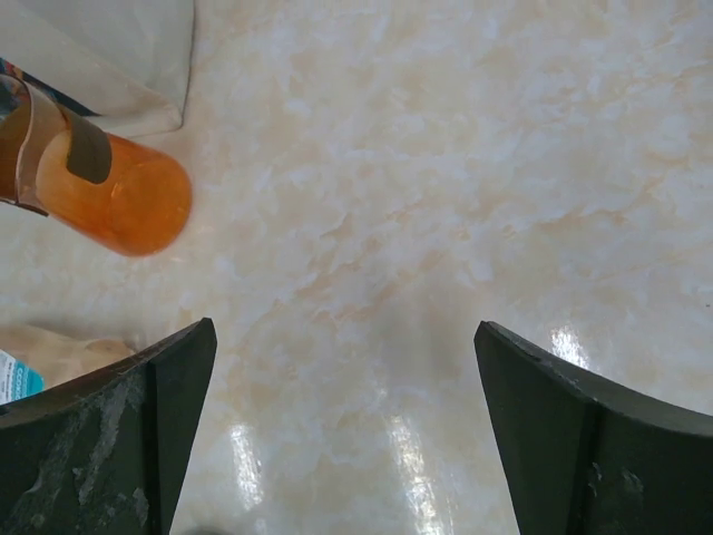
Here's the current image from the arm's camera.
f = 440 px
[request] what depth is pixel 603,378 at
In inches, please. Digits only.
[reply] 3.8
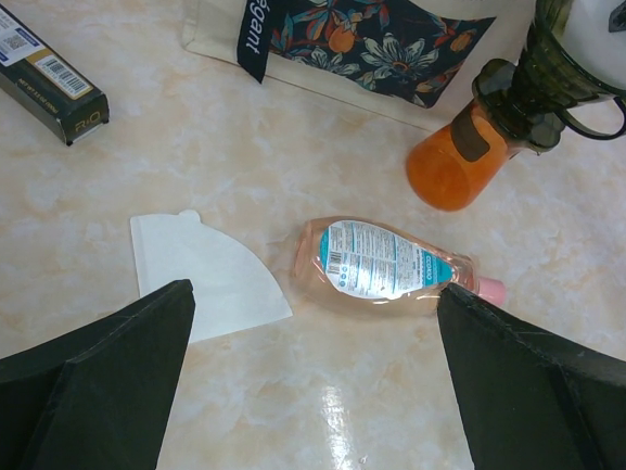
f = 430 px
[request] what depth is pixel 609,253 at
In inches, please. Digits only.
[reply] 21.2
